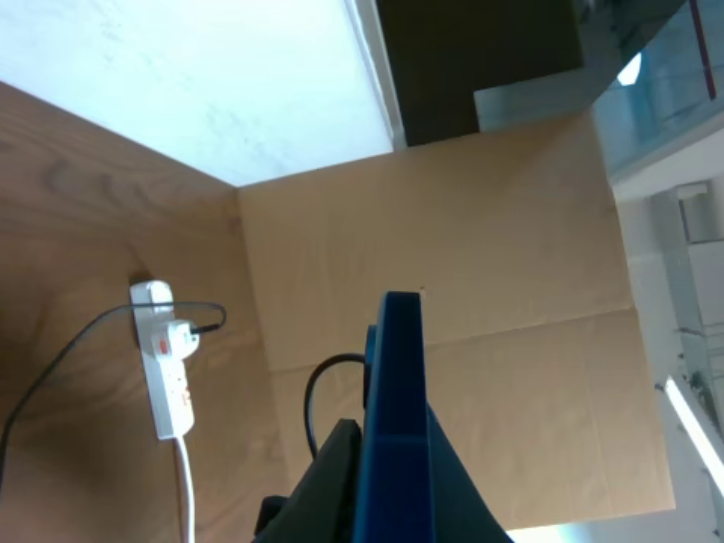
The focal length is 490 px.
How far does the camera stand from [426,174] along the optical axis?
3.311 ft

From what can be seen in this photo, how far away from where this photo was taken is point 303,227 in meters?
1.061

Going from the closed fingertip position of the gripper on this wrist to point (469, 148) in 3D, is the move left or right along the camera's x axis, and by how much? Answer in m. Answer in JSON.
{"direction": "right", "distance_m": 0.217}

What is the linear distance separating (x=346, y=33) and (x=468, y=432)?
0.786m

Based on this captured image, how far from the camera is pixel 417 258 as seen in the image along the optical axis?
1.012m

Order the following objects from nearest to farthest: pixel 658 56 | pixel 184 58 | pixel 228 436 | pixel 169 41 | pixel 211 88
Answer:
1. pixel 169 41
2. pixel 184 58
3. pixel 211 88
4. pixel 228 436
5. pixel 658 56

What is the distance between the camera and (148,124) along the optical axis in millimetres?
674

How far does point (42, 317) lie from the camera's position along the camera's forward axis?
19.78 inches

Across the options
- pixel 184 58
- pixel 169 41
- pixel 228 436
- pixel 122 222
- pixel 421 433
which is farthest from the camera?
pixel 228 436

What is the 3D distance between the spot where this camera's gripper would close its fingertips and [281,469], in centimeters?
102.6

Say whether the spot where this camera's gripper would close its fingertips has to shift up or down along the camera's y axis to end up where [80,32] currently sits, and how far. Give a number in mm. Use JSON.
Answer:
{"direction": "up", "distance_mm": 246}

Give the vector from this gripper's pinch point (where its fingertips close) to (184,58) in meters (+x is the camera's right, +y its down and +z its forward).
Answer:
(-0.187, -0.254, 0.420)

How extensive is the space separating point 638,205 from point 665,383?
1.232 metres

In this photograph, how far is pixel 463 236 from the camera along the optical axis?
99.3cm

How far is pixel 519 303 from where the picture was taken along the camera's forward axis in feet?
3.188

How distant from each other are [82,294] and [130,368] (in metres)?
0.113

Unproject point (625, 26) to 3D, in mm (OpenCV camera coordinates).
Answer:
(1745, -1626, 3118)

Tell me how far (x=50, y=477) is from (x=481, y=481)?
2.560 feet

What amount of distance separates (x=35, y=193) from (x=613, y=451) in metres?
1.033

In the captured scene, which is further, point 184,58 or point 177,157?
point 177,157

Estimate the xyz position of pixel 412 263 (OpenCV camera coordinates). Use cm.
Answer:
(10.6, -1.7, 101.4)

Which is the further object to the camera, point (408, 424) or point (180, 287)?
point (180, 287)

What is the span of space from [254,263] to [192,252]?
24.5cm

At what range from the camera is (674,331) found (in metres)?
3.181

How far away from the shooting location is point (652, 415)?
3.036 ft

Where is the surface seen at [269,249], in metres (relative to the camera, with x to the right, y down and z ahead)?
(-0.199, -0.047, 1.077)

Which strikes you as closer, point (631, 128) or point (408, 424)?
point (408, 424)
